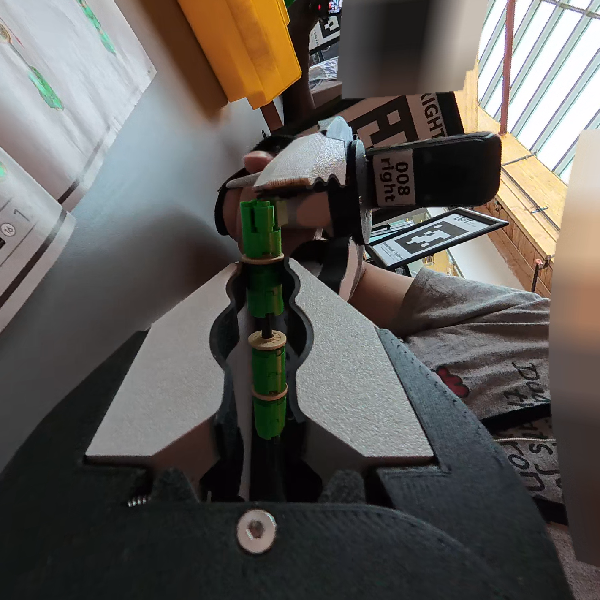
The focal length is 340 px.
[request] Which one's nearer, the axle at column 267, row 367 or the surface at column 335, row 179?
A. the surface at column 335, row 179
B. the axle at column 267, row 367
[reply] B
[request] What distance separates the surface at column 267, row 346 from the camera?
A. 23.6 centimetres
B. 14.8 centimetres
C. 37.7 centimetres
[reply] B
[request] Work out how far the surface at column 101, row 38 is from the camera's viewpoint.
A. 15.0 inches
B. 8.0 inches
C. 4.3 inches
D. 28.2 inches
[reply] B
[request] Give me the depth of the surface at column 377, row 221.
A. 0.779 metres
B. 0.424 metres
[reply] A
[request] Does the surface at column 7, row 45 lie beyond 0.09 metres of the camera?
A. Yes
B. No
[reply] A
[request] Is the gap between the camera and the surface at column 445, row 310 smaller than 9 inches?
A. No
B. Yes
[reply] A
